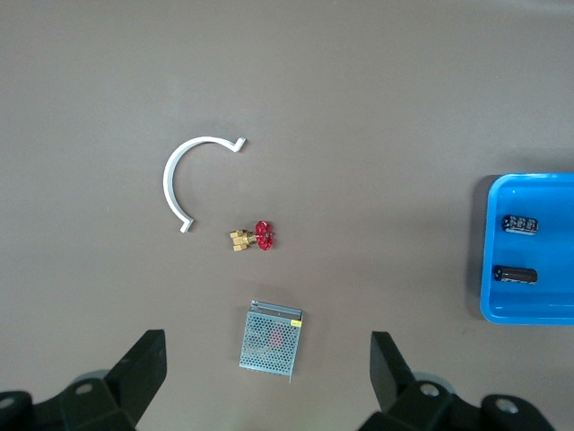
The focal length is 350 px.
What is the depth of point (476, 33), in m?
0.575
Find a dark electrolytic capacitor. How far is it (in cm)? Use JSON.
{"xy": [503, 273], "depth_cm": 59.9}
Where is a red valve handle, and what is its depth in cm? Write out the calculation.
Pixel: (264, 229)
Opposite edges: (264, 221), (264, 250)
Size in pixels = 250 - 221 = 29 px
Real size ≈ 5.0 cm
Distance from the camera = focal length × real size / size in pixels = 350 × 5.0 / 29 = 60.3 cm
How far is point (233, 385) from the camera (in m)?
0.685
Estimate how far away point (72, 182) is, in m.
0.646
